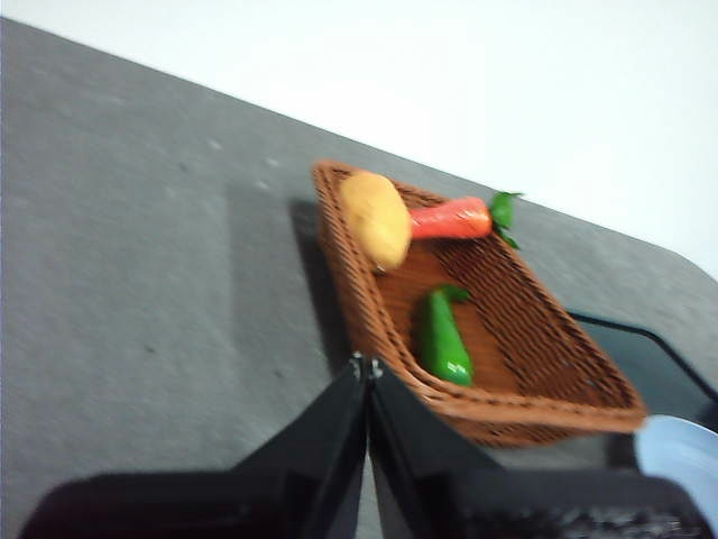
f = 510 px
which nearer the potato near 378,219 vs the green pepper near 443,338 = green pepper
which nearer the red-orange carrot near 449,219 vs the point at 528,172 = red-orange carrot near 449,219
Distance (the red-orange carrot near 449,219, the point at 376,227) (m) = 0.110
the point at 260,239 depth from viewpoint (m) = 0.421
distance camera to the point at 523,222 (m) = 0.797
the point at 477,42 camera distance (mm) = 731
